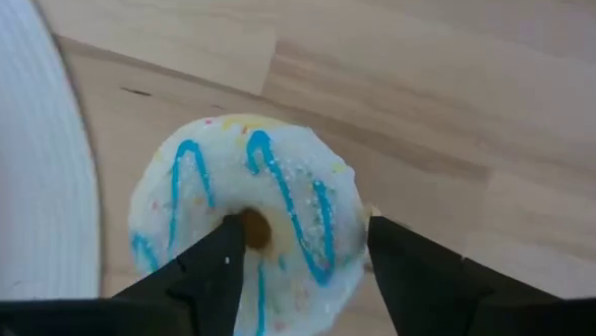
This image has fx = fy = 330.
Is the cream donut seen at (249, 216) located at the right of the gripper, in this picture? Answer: no
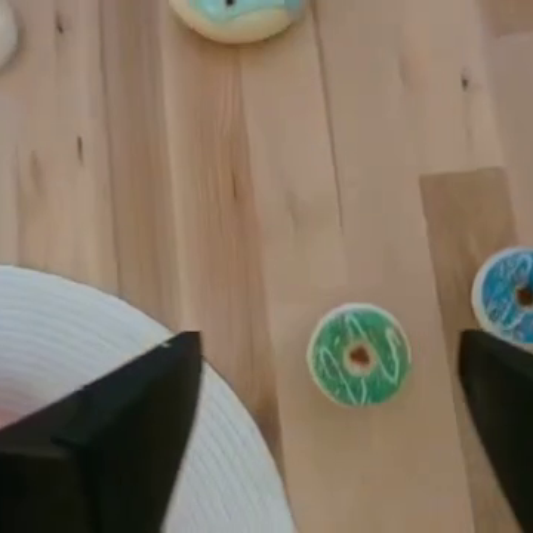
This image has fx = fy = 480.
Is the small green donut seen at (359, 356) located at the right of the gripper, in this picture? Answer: yes
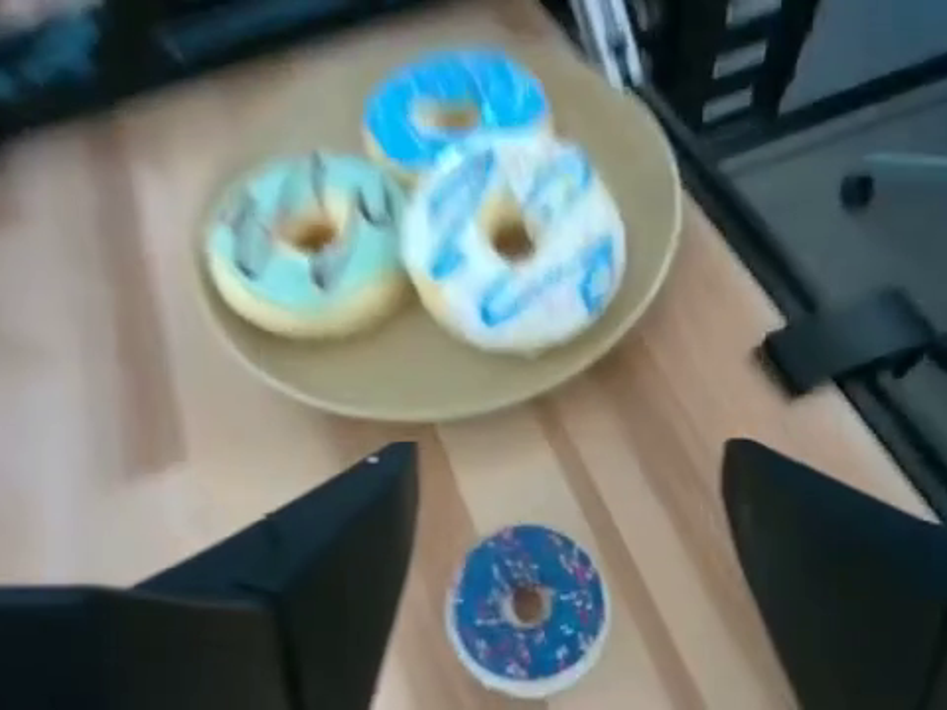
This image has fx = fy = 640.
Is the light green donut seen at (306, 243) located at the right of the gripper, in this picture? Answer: no
